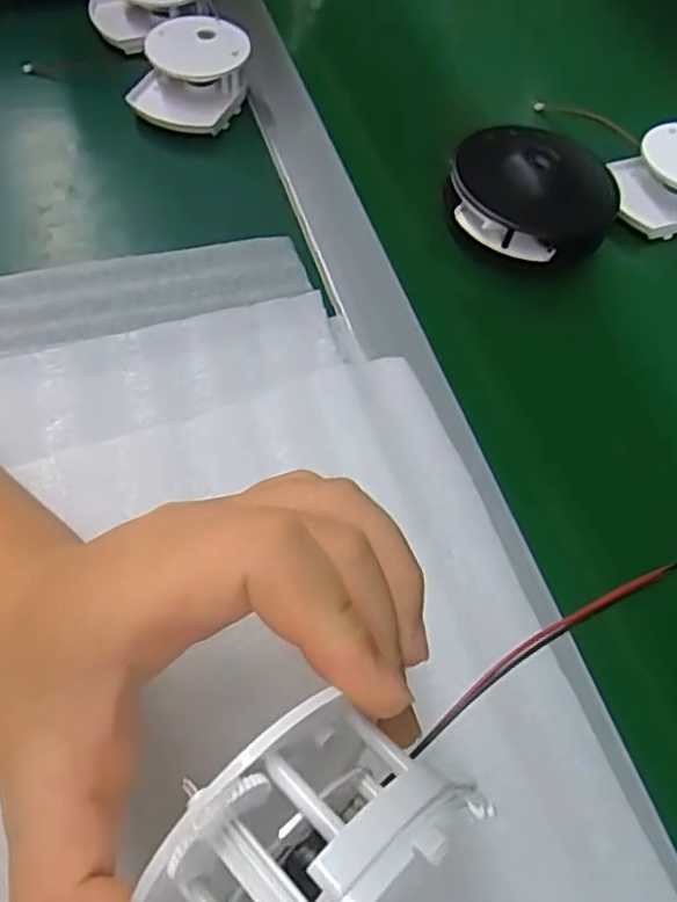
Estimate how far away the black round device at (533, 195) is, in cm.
40.6
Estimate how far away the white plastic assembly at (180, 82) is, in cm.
44.6
